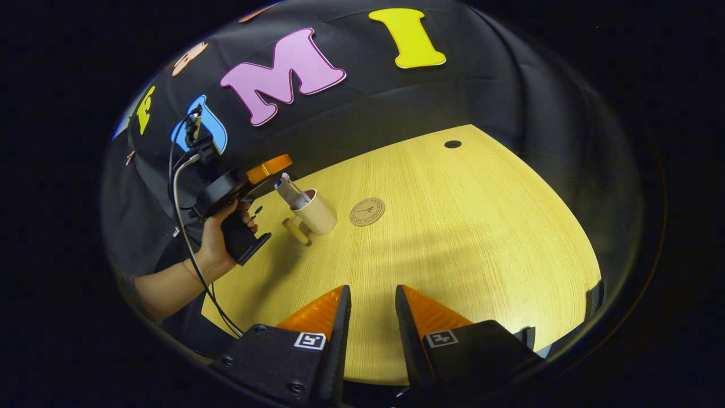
depth order pixel (419,98) vs pixel (505,180) - farther	pixel (419,98)
range to pixel (355,148) (centimeters)	63.8
farthest of pixel (251,306) and pixel (423,122)	pixel (423,122)
estimated depth of pixel (388,162) (centimeters)	55.0
camera-to-pixel (403,160) distance (centimeters)	52.5
